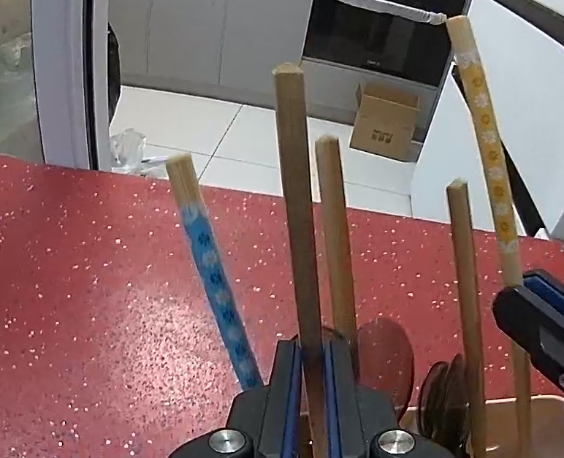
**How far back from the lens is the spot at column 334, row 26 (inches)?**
67.0 inches, roughly.

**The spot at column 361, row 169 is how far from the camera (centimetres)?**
Around 168.6 centimetres.

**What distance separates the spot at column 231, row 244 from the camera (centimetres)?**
About 43.8 centimetres.

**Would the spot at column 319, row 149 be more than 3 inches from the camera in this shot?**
Yep.

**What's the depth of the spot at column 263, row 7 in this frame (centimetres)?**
Somewhere near 169.8 centimetres.

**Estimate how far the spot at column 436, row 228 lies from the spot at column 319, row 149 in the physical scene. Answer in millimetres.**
Around 397 millimetres, point to point.

